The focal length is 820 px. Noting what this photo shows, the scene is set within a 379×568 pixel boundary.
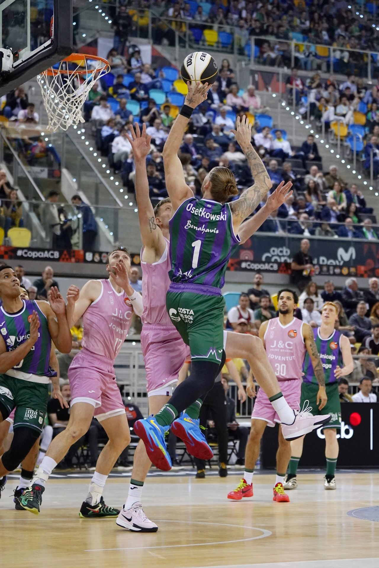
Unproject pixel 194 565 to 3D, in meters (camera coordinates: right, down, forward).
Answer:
(0.03, 1.68, 4.90)

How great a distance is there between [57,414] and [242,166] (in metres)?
11.1

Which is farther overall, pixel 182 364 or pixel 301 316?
pixel 301 316

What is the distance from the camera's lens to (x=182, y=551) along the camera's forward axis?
5.46 meters

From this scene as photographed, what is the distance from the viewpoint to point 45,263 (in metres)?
17.4

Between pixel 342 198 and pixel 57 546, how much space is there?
18.8 meters

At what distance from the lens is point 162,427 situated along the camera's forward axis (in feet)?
17.9

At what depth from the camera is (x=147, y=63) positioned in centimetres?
2502

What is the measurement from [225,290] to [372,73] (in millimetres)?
13261

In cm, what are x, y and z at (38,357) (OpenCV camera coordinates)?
(-140, 68, 761)

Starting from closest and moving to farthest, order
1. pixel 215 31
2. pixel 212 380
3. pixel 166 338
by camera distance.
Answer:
pixel 212 380, pixel 166 338, pixel 215 31

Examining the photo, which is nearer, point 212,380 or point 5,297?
point 212,380

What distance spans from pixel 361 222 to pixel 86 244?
877 centimetres

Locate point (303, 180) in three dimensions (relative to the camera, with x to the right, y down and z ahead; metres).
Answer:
(3.27, -2.98, 23.72)

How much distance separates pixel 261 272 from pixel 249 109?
8.17 m

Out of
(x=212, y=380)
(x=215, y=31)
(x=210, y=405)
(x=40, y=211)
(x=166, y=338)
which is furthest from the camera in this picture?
(x=215, y=31)

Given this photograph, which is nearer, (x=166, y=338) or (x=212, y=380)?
(x=212, y=380)

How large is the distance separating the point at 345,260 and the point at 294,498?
449 inches

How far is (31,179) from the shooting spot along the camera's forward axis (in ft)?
57.0

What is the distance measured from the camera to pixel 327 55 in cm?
2861

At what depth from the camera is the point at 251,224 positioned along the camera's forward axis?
254 inches

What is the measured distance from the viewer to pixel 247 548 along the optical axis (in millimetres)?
5633

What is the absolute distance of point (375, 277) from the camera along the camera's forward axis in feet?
67.6
